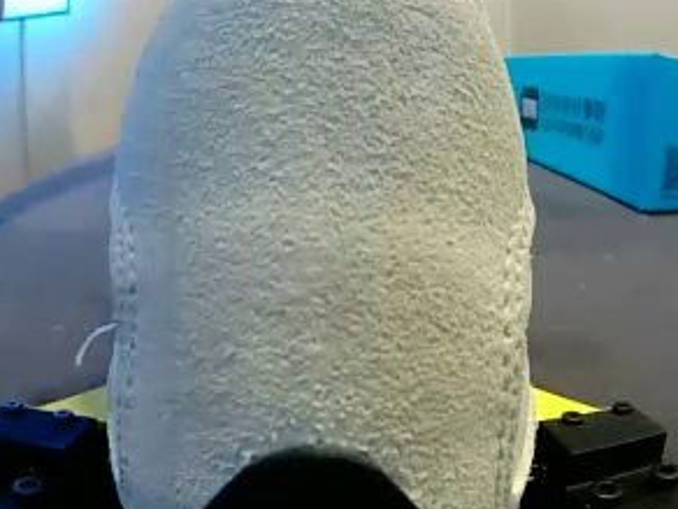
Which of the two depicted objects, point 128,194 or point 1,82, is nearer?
point 128,194

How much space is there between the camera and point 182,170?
6.9 centimetres

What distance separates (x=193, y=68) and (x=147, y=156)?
0.02 m

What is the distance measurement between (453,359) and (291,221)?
0.098 feet

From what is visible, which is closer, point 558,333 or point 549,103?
point 558,333

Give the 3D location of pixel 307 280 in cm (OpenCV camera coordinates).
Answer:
(-0.4, 0.3, 6.6)

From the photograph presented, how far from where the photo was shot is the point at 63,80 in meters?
1.60

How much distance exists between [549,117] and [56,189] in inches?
22.93

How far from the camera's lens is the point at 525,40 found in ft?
5.32

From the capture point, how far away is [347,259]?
0.07 metres

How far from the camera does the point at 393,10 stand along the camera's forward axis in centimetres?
6.9

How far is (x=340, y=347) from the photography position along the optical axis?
65mm

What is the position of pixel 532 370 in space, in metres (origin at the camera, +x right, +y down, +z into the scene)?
(0.078, 0.048, 0.184)

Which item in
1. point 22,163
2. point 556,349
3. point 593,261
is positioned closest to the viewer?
point 556,349

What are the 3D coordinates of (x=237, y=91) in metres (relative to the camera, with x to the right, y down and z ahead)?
(-0.015, -0.024, 0.067)

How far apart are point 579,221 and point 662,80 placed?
147mm

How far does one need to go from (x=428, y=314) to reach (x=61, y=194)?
1.663 ft

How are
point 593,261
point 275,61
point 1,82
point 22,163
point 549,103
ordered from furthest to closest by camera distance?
point 22,163, point 1,82, point 549,103, point 593,261, point 275,61

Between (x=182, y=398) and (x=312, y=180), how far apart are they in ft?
0.12

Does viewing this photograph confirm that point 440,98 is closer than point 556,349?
Yes

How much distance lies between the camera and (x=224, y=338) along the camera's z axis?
66 mm

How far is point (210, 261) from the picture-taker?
0.220 feet

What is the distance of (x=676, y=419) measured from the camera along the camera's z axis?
14.1 centimetres
